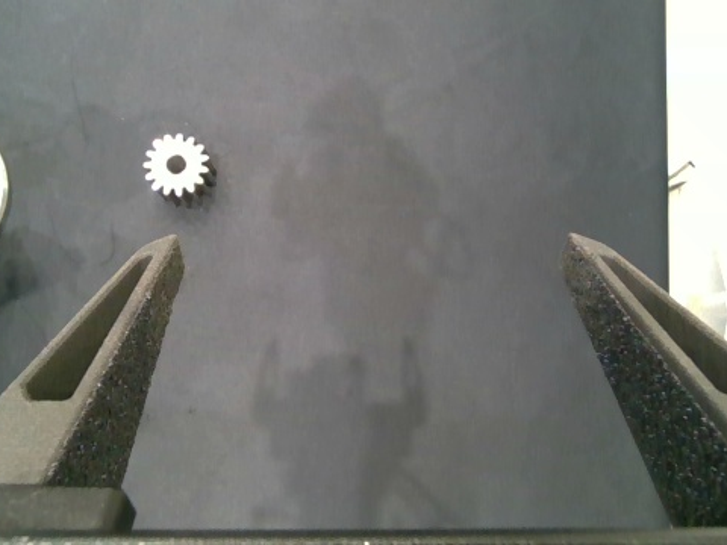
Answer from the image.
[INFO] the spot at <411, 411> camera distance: 39 centimeters.
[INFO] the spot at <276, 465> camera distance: 37 centimeters.
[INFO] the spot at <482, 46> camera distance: 43 centimeters.
